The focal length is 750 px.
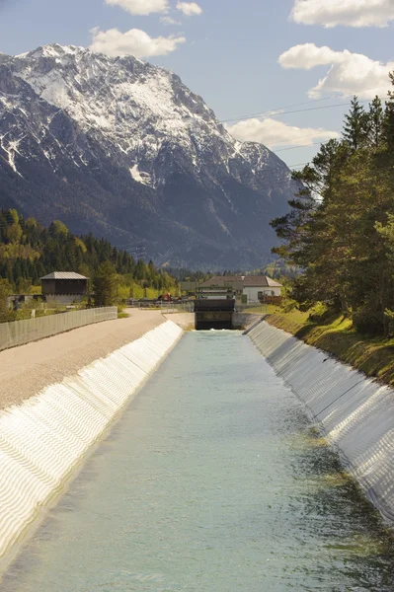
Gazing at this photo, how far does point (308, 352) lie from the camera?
54188mm

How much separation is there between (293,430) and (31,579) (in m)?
19.2

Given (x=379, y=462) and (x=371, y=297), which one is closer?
(x=379, y=462)

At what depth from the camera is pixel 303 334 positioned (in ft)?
213

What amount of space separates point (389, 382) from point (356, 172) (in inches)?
1297

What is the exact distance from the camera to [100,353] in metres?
51.4

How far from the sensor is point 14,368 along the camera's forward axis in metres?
39.1

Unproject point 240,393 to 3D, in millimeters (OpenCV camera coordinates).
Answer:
(2694, 6030, 46250)

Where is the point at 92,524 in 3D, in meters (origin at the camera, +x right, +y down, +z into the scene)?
(-2.80, 6.11, 19.95)

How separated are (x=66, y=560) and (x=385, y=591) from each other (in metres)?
7.08

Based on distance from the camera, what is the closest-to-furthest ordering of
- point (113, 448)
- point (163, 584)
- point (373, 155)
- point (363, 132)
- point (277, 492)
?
1. point (163, 584)
2. point (277, 492)
3. point (113, 448)
4. point (373, 155)
5. point (363, 132)

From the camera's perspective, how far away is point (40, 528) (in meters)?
19.4

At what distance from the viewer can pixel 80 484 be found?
24.1 metres

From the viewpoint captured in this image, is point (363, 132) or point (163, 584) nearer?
point (163, 584)

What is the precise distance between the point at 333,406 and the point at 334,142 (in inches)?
1896

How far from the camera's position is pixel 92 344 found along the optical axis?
57.4 m

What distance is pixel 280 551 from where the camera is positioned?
17719 millimetres

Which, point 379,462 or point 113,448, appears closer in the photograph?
point 379,462

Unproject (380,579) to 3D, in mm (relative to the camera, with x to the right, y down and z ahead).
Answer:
(3902, 6032, 15852)

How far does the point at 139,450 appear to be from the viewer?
29.5 metres

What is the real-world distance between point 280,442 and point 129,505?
10.4 metres

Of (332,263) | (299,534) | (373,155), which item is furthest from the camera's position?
(332,263)

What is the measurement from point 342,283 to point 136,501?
3039cm
